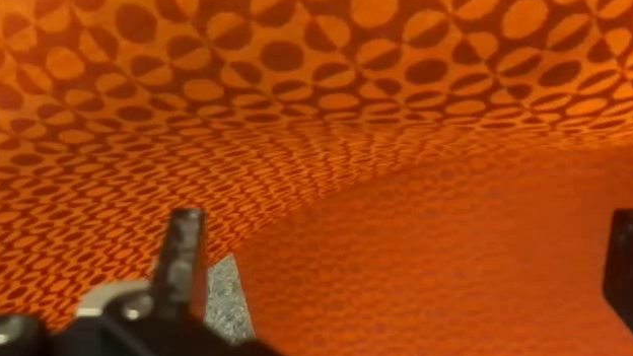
Could you check if the orange chair at <318, 75> is closer to the camera than 10 cm? Yes or no?
Answer:
no
Could you check if point <136, 140> is closer to the camera than 40 cm? Yes or no?
Answer:
yes
Could you check if point <168, 269> is closer to the camera than 8 cm? Yes or no?
Answer:
no
Could you check if point <39, 11> is closer to the camera than 40 cm? Yes or no?
Answer:
yes
Could you check if point <305, 76> is closer to the camera than 10 cm? Yes or no?
Answer:
no
Could you check if point <221, 57> is closer to the camera than 30 cm? Yes or no?
Answer:
yes
Tell me how far it is between point <413, 51> and the orange chair at <318, 75>. Measure in cm.
Answer:
2.7
Please compare point <503, 294> and point <413, 51> and say which is nearer to the camera.
Answer:
point <413, 51>
